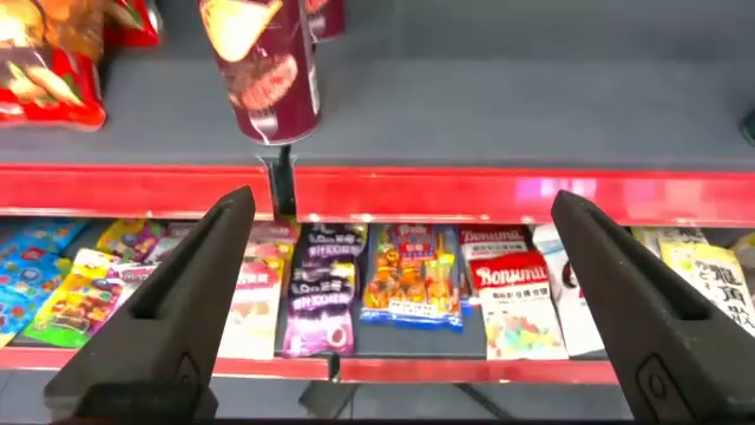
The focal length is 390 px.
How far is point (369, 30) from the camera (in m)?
0.406
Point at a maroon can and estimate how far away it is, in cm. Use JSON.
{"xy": [257, 33], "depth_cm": 23.1}
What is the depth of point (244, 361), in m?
0.607
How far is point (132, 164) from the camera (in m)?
0.285
